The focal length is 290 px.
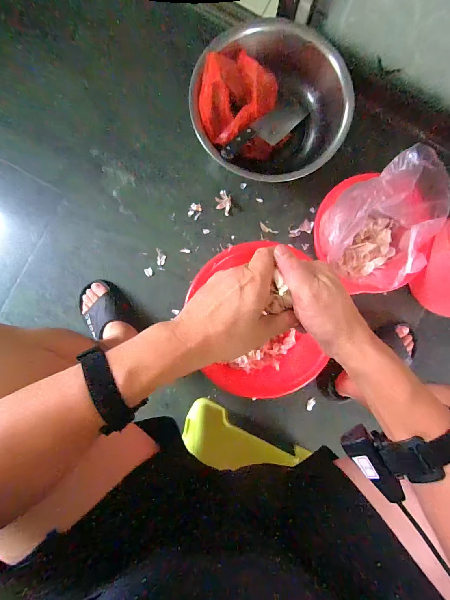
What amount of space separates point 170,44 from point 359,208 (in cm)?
57.9

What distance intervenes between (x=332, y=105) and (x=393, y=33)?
6.62 inches

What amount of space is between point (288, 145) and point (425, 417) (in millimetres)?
696

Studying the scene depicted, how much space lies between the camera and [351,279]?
29.01 inches

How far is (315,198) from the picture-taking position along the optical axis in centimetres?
76.8

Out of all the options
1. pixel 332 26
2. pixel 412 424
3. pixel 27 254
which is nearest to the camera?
pixel 412 424

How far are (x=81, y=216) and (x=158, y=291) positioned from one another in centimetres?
29.2

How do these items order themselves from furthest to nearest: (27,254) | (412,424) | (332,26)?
(27,254) → (332,26) → (412,424)

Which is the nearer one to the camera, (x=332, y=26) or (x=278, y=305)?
(x=278, y=305)

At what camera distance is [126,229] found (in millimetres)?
770

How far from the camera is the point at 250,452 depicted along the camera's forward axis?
64.9cm

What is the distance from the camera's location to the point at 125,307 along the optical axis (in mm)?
738

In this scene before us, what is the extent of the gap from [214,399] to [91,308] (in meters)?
0.40

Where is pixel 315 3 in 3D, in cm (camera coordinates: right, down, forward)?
(20.7, -68.1, 66.3)

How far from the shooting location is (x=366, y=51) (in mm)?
675

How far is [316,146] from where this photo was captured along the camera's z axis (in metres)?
0.74

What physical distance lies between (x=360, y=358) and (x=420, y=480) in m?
0.12

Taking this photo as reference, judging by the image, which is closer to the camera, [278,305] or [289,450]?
[278,305]

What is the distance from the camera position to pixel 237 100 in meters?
0.70

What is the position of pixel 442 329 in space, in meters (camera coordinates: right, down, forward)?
(0.652, 0.088, 0.867)

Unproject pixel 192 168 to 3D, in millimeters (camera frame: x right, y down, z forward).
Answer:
(-86, -349, 769)

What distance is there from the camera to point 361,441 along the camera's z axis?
0.979ft

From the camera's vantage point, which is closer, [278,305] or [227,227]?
[278,305]
